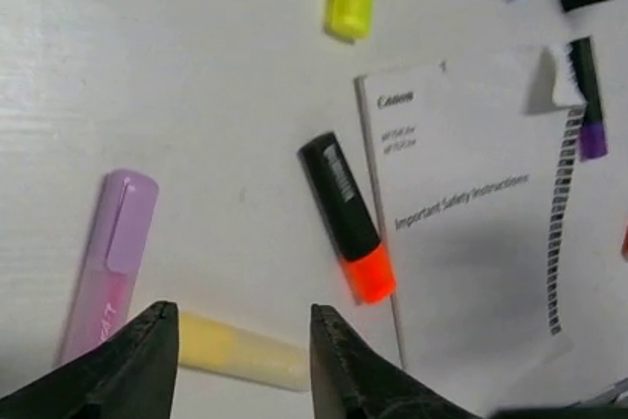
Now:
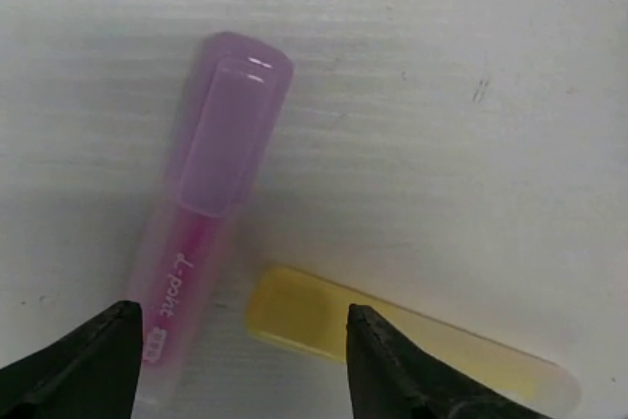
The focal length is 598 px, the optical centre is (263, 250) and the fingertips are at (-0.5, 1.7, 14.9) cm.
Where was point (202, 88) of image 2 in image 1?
[115, 199]
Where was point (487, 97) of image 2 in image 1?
[245, 198]
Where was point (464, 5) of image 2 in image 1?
[226, 152]
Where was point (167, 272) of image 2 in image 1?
[101, 319]
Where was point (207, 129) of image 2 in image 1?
[125, 220]
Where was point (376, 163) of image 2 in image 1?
[200, 239]
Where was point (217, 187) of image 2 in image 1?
[131, 254]
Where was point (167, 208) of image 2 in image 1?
[96, 276]
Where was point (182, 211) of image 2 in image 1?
[109, 274]
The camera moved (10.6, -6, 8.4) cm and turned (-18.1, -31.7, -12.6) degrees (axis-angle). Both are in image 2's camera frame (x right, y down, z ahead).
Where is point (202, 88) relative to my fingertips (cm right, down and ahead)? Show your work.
Match in image 1: (115, 199)
Lens distortion: small
Corrected for the turn = (115, 199) rotated by (18.1, 31.7, 12.6) degrees = (498, -7)
Disparity in x = 498 − 202 = 296 px
Pixels from centre = 498 − 263 = 235 px
Depth = (focal length × move right − pixels from centre × move ahead) / disparity = (598 × 10.6 − 235 × 8.4) / 296 = (6338.8 − 1974) / 296 = 4364.8 / 296 = 14.7 cm
Right of the camera = (x − centre x) × depth / focal length = (202 − 263) × 14.7 / 598 = -1.5 cm
Down from the camera = (y − centre y) × depth / focal length = (88 − 250) × 14.7 / 598 = -4.0 cm
From the fingertips = (right, down, depth) − fingertips = (-1.5, -4.0, 14.7) − (-0.5, 1.7, 14.9) = (-1.0, -5.7, -0.2) cm
Between the fingers? no
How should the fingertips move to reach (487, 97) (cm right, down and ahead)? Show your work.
Match in image 1: (245, 198)
Lens distortion: small
Corrected for the turn = (245, 198) rotated by (18.1, 31.7, 12.6) degrees = (666, 5)
Disparity in x = 666 − 487 = 179 px
Pixels from centre = 666 − 263 = 403 px
Depth = (focal length × move right − pixels from centre × move ahead) / disparity = (598 × 10.6 − 403 × 8.4) / 179 = (6338.8 − 3385.2) / 179 = 2953.6 / 179 = 16.5 cm
Right of the camera = (x − centre x) × depth / focal length = (487 − 263) × 16.5 / 598 = 6.2 cm
Down from the camera = (y − centre y) × depth / focal length = (97 − 250) × 16.5 / 598 = -4.2 cm
From the fingertips = (right, down, depth) − fingertips = (6.2, -4.2, 16.5) − (-0.5, 1.7, 14.9) = (6.7, -5.9, 1.6) cm
Between the fingers? no
